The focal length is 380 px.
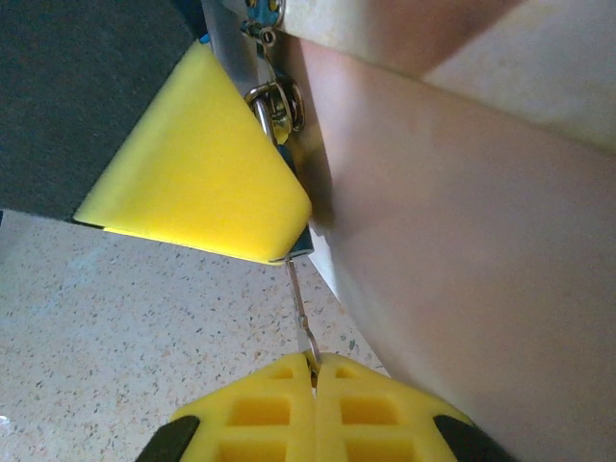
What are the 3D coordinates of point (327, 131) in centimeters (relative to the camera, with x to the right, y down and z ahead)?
(0.4, -2.2, 8.1)

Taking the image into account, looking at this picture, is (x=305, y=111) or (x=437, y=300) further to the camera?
(x=305, y=111)

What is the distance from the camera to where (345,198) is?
0.084 meters

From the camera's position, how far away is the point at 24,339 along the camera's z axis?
0.290 meters

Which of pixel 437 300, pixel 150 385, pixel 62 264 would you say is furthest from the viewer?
pixel 62 264

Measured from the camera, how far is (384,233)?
0.073 metres

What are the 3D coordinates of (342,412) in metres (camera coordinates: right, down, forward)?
(0.006, 0.033, 0.070)

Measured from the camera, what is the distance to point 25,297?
0.326m

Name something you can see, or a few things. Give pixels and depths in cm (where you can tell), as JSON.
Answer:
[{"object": "pink tin", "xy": [462, 241]}, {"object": "padlock", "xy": [274, 104], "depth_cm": 9.0}, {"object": "key", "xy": [299, 303]}]

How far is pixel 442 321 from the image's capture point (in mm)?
64

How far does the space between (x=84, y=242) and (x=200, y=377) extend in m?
0.216

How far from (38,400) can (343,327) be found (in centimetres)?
21.0

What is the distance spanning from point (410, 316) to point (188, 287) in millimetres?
204

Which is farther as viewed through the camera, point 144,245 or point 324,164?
point 144,245

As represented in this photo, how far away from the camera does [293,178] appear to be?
7.6cm

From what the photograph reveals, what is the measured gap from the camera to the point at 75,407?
0.741ft

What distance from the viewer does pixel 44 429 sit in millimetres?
225

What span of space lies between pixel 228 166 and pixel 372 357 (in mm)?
133
